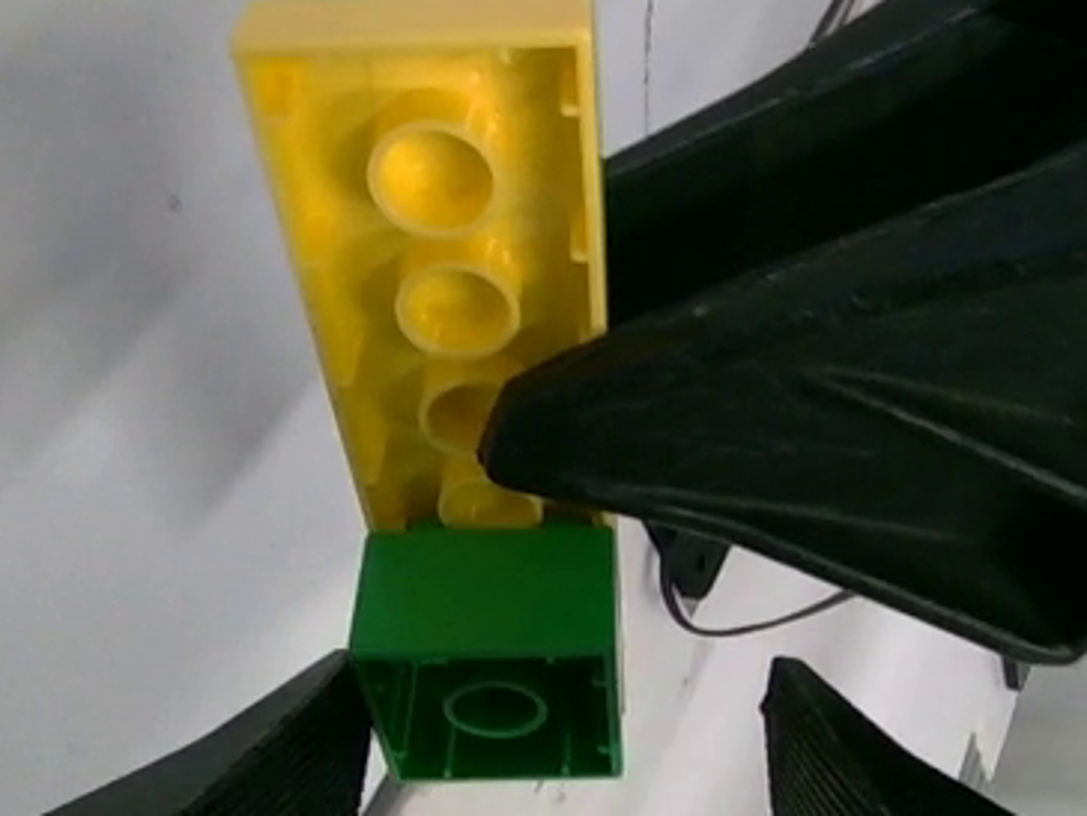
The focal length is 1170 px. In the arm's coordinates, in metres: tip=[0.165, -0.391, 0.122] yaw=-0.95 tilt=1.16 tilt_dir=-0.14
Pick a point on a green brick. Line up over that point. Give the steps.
Green brick: pixel (482, 626)
Where the gripper would land: (561, 675)
Error right in the picture ≈ -0.018 m
Error up in the picture ≈ 0.011 m
Picture right, in the arm's axes = (cos(yaw), sin(yaw)) = (cos(-0.95), sin(-0.95)) = (0.582, -0.813)
Picture up, in the arm's axes = (-sin(yaw), cos(yaw)) = (0.813, 0.582)
Move = error right * picture right + error up * picture up = -0.018 * (0.582, -0.813) + 0.011 * (0.813, 0.582) = (-0.002, 0.021) m
Goal = tip + move = (0.165, -0.391) + (-0.002, 0.021) = (0.163, -0.370) m
Length of the move = sqrt((-0.002)^2 + 0.021^2) = 0.021 m
Lined up to begin with (within 0.02 m)? 0.021 >= 0.02, so no
